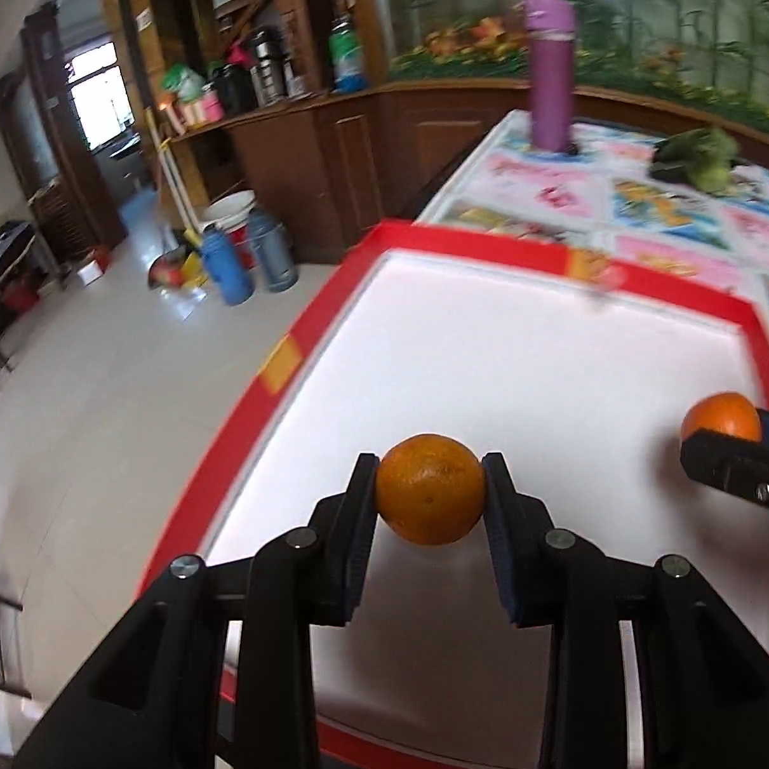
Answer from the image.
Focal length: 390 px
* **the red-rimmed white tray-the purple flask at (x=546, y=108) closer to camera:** the red-rimmed white tray
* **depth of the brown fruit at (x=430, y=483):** 100mm
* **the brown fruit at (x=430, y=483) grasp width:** 30mm
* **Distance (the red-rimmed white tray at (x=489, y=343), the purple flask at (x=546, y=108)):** 396mm
